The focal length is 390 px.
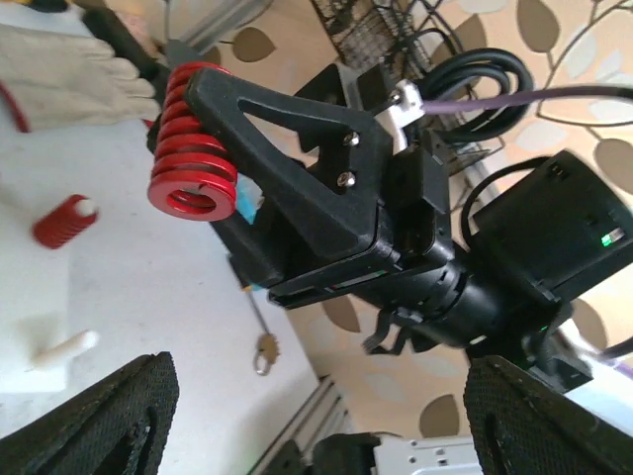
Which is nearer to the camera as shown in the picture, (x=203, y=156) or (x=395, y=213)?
(x=203, y=156)

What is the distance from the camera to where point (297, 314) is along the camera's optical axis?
0.76 metres

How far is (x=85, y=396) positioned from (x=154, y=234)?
47.2 cm

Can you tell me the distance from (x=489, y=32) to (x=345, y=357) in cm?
61.7

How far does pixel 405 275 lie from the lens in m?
0.15

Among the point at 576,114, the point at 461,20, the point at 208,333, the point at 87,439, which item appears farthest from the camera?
the point at 461,20

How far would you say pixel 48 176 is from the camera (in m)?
0.40

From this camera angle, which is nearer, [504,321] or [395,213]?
[395,213]

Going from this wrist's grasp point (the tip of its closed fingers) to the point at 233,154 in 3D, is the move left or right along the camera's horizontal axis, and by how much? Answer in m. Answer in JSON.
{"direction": "left", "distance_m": 0.030}

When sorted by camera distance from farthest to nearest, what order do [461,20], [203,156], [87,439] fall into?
[461,20] → [203,156] → [87,439]

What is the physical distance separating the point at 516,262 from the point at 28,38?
57.1 cm

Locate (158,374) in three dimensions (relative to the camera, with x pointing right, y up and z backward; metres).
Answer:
(-0.037, -0.029, -0.085)

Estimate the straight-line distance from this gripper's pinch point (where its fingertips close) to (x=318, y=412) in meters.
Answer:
0.59

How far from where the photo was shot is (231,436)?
455 millimetres

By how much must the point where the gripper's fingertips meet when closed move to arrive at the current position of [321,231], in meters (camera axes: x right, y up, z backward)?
(-0.001, 0.038, -0.041)

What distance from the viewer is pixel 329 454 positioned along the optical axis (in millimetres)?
371

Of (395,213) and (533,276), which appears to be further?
(533,276)

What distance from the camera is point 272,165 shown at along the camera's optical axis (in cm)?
12.5

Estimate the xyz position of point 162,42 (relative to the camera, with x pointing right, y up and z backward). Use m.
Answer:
(-0.321, 0.402, -0.766)

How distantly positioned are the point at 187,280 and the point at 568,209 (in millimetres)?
455

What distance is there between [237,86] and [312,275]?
75mm

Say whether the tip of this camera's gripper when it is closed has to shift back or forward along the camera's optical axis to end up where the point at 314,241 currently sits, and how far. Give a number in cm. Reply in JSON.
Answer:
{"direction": "forward", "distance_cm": 4.5}

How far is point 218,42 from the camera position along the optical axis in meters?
0.80

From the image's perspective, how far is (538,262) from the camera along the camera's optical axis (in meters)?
0.19

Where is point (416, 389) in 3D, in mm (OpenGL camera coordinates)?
(170, -265, -694)

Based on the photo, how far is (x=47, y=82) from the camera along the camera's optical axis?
1.439 ft

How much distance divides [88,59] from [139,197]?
0.20 meters
